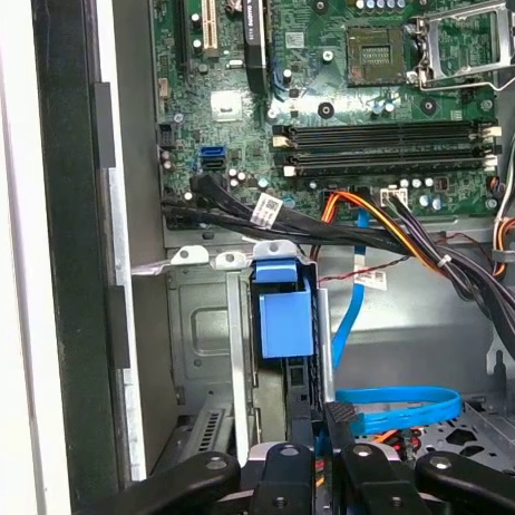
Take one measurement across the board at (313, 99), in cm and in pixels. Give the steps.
Actual size ≈ 24.4 cm
Edge pixels: (157, 99), (493, 99)
Size in pixels = 493 − 157 = 336 px
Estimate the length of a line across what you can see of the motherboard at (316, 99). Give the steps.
Actual size ≈ 24.4 cm
Edge pixels: (157, 99), (494, 99)
Size in pixels = 494 − 157 = 337 px
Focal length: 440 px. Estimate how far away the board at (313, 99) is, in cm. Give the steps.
Distance = focal length × actual size / size in pixels = 440 × 24.4 / 336 = 32.0 cm
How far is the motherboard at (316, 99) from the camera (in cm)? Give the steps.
Distance = focal length × actual size / size in pixels = 440 × 24.4 / 337 = 31.9 cm
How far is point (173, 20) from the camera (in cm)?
30.8
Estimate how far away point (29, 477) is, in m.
0.34
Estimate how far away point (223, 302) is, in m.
0.33
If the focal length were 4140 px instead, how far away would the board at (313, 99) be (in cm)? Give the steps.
Distance = focal length × actual size / size in pixels = 4140 × 24.4 / 336 = 300.6 cm
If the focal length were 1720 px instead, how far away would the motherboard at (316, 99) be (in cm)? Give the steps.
Distance = focal length × actual size / size in pixels = 1720 × 24.4 / 337 = 124.5 cm
